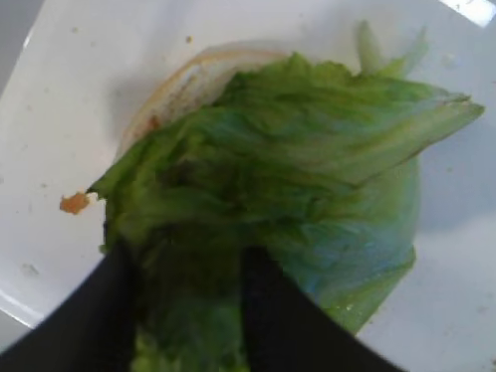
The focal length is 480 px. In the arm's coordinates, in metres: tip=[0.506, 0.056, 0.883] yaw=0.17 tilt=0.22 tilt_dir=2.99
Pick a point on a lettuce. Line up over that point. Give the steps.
Lettuce: at (297, 165)
Spot straight below the gripper: (220, 197)
Error right in the image ≈ 0.025 m
Error up in the image ≈ 0.025 m
Image right, in the arm's axes = (cos(yaw), sin(yaw)) = (cos(0.17), sin(0.17)) = (0.986, 0.169)
Image up, in the arm's axes = (-sin(yaw), cos(yaw)) = (-0.169, 0.986)
Move = error right · image right + error up · image up = 0.025 · (0.986, 0.169) + 0.025 · (-0.169, 0.986) = (0.020, 0.029) m
New position = tip + move = (0.506, 0.056) + (0.020, 0.029) = (0.526, 0.085) m
Distance to move = √(0.020² + 0.029²) = 0.035 m
Lined up before the move (within 0.02 m)? 0.035 ≥ 0.02, so no
